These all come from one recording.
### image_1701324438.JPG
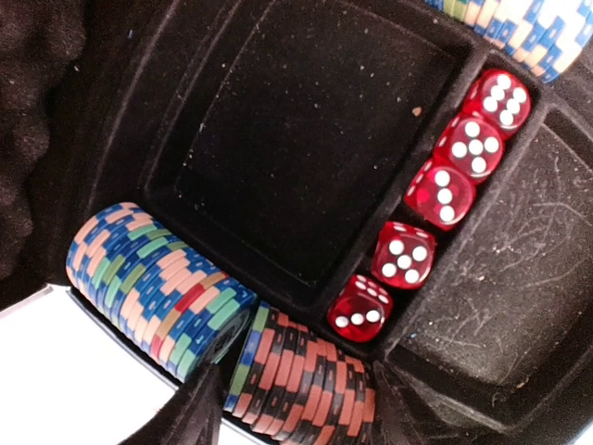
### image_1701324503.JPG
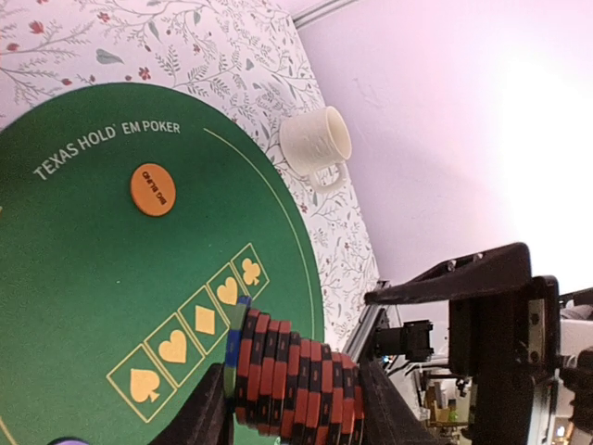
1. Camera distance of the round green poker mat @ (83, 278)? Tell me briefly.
Roughly 0.196 m from the viewpoint.
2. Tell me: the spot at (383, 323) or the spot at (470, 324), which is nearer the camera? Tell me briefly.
Going with the spot at (470, 324).
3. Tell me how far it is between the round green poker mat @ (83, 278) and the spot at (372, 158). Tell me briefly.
Looks like 0.687 m.
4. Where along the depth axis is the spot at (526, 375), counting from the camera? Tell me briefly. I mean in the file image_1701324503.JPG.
Approximately 0.109 m.
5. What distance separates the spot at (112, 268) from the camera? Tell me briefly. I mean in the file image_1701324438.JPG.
Approximately 0.084 m.
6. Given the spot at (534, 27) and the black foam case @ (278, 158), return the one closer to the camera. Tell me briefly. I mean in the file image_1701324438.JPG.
It looks like the spot at (534, 27) is nearer.
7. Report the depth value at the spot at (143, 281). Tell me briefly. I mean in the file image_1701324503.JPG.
Roughly 0.241 m from the viewpoint.
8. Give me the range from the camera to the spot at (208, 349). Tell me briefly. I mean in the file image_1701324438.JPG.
The camera is 0.082 m from the spot at (208, 349).
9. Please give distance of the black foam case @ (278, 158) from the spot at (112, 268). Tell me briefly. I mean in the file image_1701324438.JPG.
They're about 0.064 m apart.
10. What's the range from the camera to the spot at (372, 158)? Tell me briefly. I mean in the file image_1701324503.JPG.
Approximately 0.754 m.
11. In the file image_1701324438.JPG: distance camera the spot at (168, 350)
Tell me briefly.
It's 0.082 m away.
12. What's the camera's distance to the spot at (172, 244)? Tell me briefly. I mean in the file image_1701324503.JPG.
Its depth is about 0.277 m.
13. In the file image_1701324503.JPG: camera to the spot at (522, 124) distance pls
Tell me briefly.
Close to 0.561 m.
